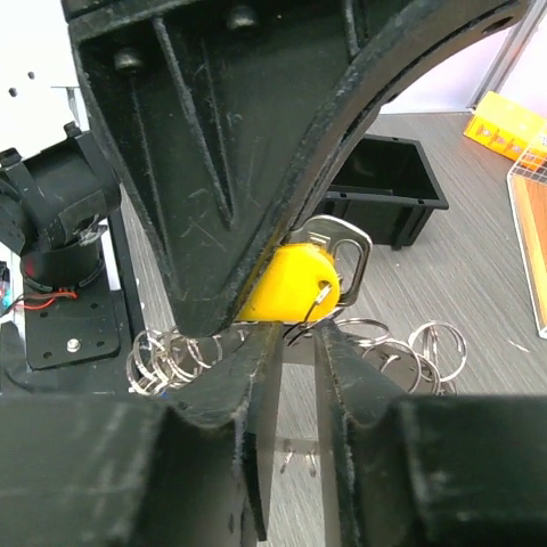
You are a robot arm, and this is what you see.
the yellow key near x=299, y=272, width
2.2 centimetres
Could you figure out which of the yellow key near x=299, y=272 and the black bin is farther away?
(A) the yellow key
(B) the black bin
B
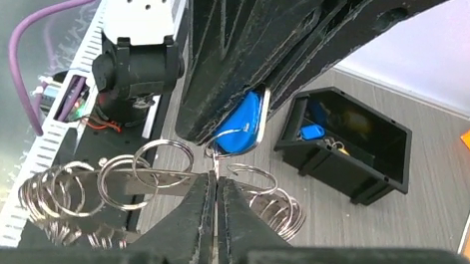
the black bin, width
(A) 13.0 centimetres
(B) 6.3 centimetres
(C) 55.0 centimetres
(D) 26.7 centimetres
A
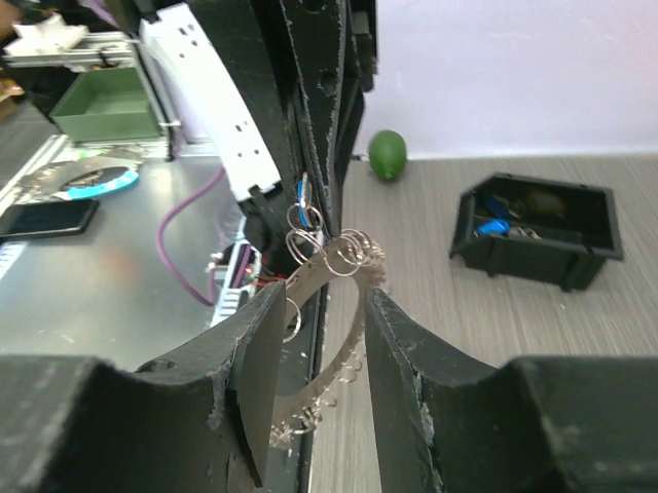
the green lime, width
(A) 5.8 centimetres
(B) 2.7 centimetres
A
